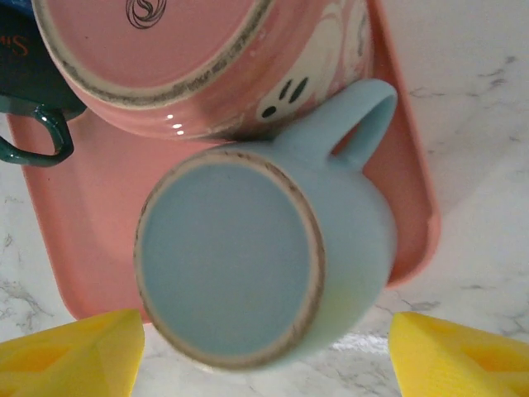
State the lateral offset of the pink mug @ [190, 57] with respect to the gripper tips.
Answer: Left by 1.7 cm
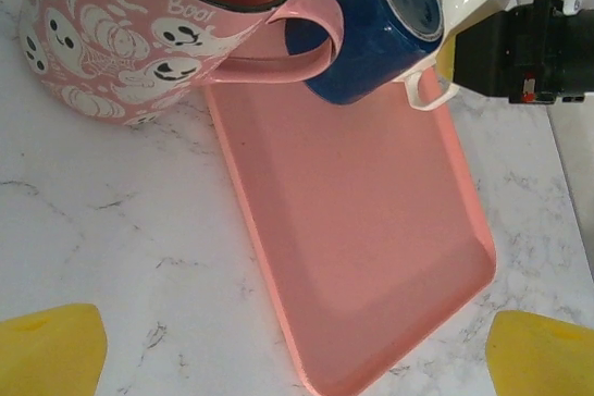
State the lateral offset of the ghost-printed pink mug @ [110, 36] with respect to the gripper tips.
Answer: Left by 7.0 cm
